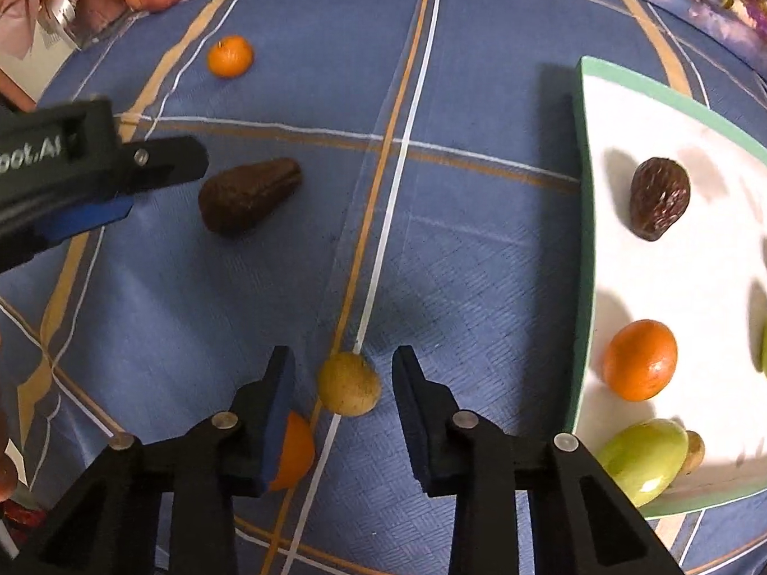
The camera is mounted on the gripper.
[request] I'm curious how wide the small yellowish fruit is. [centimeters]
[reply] approximately 2.5 cm
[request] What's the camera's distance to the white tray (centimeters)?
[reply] approximately 11.1 cm
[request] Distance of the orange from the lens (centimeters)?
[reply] approximately 11.9 cm
